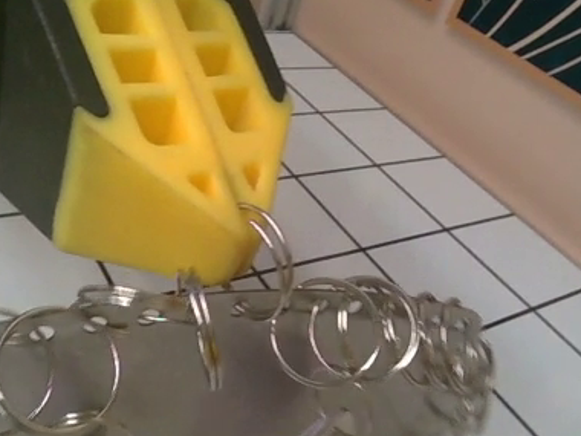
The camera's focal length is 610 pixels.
hey which is further back, the point at 285,187 or the point at 103,231
[A] the point at 103,231
[B] the point at 285,187
Answer: B
At what distance from the camera does the point at 138,152 appear?
[A] 107 mm
[B] 64 mm
Answer: A
Along the viewing direction, how far away is the point at 210,103?
[A] 466 mm
[B] 238 mm
[C] 122 mm
[D] 913 mm
Answer: C
What is the distance between the camera and the point at 37,13?
[A] 276 mm
[B] 67 mm
[C] 173 mm
[D] 108 mm
Answer: D
Quick one: the point at 94,117 nearer the lens than the point at 323,16?
[A] Yes
[B] No
Answer: A
How far is it from the point at 285,187 over to the point at 37,13?
[A] 731 mm
[B] 415 mm
Answer: B
